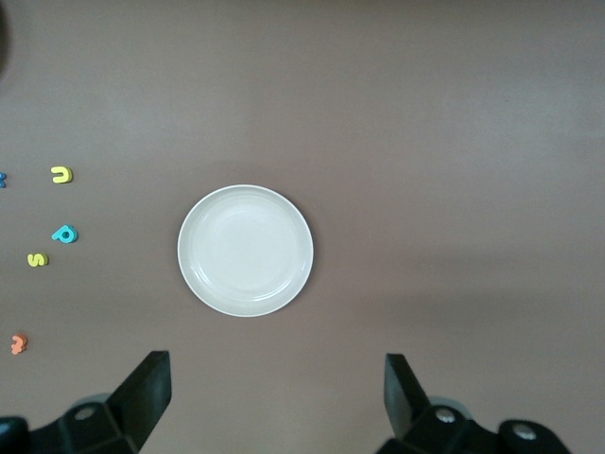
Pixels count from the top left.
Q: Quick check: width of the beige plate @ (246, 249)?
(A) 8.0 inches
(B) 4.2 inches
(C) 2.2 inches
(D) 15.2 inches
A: A
